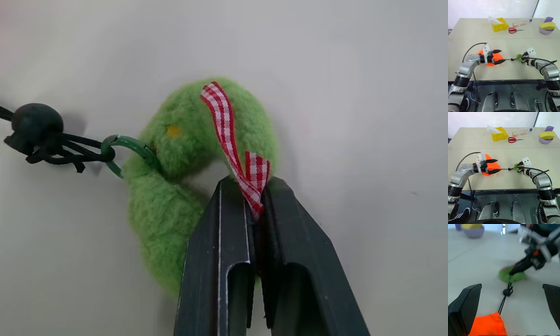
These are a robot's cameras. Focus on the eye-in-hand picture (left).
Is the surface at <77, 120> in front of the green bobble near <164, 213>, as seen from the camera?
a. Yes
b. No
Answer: b
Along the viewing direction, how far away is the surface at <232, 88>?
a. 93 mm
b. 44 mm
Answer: a
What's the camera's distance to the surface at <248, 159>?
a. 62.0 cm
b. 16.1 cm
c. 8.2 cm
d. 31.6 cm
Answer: c
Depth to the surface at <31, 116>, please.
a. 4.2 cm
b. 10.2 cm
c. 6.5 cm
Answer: b
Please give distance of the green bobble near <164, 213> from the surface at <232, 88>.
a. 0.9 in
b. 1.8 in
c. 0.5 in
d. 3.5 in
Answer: b
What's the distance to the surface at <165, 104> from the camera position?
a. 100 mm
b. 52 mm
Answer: a
